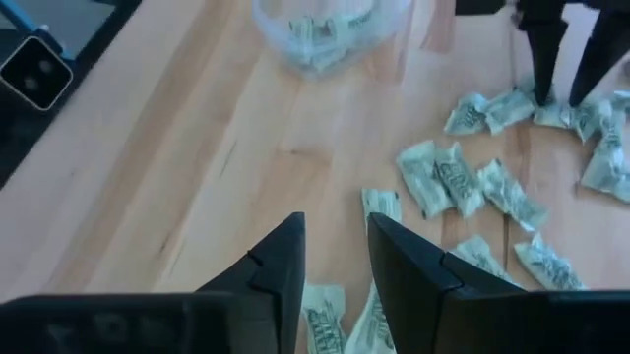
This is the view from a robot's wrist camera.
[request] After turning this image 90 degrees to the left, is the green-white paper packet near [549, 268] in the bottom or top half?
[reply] Top.
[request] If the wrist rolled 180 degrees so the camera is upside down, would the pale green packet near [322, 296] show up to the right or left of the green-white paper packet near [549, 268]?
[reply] Right.
